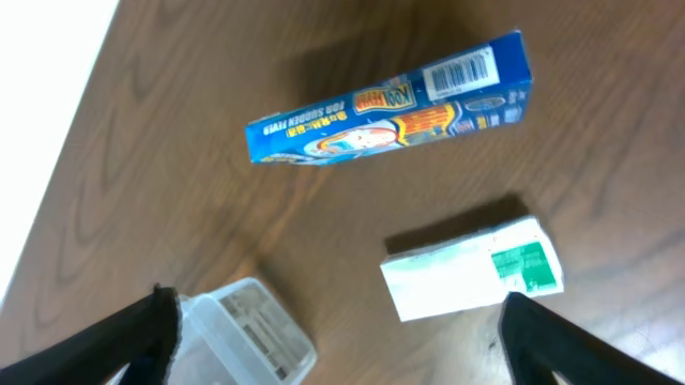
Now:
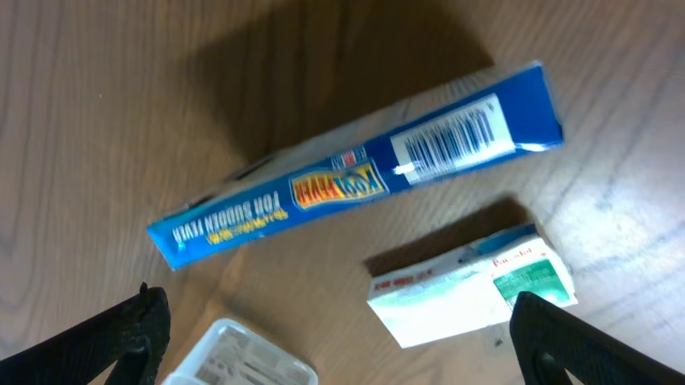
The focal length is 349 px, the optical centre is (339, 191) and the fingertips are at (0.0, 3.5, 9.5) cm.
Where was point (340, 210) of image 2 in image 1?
[382, 118]
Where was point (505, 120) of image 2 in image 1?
[495, 62]
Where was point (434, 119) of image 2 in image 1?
[451, 59]
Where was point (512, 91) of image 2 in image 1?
[501, 44]
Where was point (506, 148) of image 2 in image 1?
[494, 81]
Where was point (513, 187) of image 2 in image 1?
[518, 187]
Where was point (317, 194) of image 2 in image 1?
[370, 102]
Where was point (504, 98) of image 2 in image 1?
[495, 48]
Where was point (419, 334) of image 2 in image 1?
[419, 307]
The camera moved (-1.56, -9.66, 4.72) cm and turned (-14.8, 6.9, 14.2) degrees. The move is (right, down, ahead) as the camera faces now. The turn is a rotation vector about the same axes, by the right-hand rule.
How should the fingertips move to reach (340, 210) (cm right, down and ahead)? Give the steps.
In image 1: (382, 118)
Lens distortion: small
Corrected for the turn = (382, 118) rotated by (14.8, -6.9, -14.2) degrees = (309, 14)
Disparity in y = 14 - 210 = -196 px
Pixels from centre = 14 - 191 = -177 px
Depth = (focal length × move down - pixels from centre × move ahead) / disparity = (349 × (-9.66) - (-177) × 4.72) / (-196) = (-3371.34 - (-835.44)) / (-196) = -2535.9 / (-196) = 12.9 cm
Right of the camera = (x - centre x) × depth / focal length = (340 - 339) × 12.9 / 349 = 0.0 cm
Down from the camera = (y - centre y) × depth / focal length = (210 - 191) × 12.9 / 349 = 0.7 cm
Offset = (right, down, depth) - fingertips = (0.0, 0.7, 12.9) - (0.0, 3.5, 9.5) = (0.0, -2.8, 3.4) cm
Is that point where the fingertips would close? no
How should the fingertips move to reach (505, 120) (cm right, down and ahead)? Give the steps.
In image 1: (495, 62)
Lens distortion: small
Corrected for the turn = (495, 62) rotated by (14.8, -6.9, -14.2) degrees = (416, -80)
Disparity in y = -80 - 120 = -200 px
Pixels from centre = -80 - 191 = -271 px
Depth = (focal length × move down - pixels from centre × move ahead) / disparity = (349 × (-9.66) - (-271) × 4.72) / (-200) = (-3371.34 - (-1279.12)) / (-200) = -2092.22 / (-200) = 10.5 cm
Right of the camera = (x - centre x) × depth / focal length = (505 - 339) × 10.5 / 349 = 5.0 cm
Down from the camera = (y - centre y) × depth / focal length = (120 - 191) × 10.5 / 349 = -2.1 cm
Offset = (right, down, depth) - fingertips = (5.0, -2.1, 10.5) - (0.0, 3.5, 9.5) = (5.0, -5.6, 1.0) cm
Is that point where the fingertips would close? no
